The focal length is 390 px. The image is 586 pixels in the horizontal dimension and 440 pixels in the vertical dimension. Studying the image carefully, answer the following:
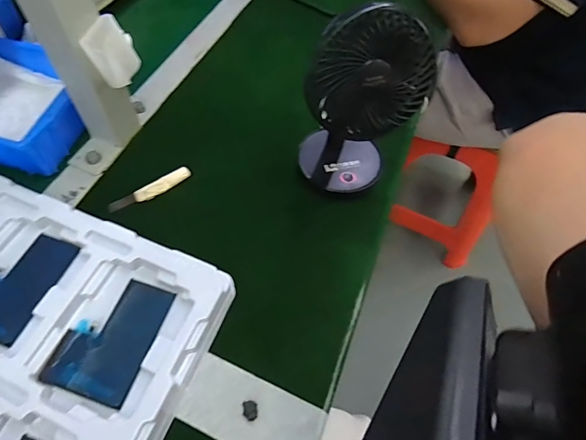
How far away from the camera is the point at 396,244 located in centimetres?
111.1

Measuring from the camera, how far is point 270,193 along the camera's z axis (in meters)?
0.500

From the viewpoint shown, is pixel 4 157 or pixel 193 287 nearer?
pixel 193 287

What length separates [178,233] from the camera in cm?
48.4

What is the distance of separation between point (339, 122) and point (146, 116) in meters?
0.273

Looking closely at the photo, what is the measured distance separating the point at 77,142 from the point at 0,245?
0.143 metres

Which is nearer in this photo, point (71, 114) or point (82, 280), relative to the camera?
point (82, 280)

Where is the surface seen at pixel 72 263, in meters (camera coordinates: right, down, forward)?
(-0.190, 0.037, 0.334)

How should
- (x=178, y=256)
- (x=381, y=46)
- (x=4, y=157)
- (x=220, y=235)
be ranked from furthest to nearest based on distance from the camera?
(x=220, y=235) > (x=4, y=157) > (x=178, y=256) > (x=381, y=46)

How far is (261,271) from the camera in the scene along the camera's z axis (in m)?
0.497

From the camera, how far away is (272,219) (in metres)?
0.502

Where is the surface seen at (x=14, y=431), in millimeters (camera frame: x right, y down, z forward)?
(-193, 146, 274)

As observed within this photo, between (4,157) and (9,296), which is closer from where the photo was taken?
(9,296)

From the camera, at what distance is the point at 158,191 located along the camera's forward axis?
1.325ft

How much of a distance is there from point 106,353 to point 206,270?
0.096 meters

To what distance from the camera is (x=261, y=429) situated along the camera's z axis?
1.003ft

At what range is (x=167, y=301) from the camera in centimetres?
32.6

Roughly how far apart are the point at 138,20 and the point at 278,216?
0.476m

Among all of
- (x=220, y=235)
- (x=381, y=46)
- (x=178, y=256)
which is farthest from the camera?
(x=220, y=235)

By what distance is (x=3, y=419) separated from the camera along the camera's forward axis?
273mm

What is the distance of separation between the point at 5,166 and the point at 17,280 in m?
0.158

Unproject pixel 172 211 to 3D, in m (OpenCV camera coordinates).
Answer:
(-0.151, -0.011, 0.482)

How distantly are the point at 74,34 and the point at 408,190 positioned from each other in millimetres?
1207
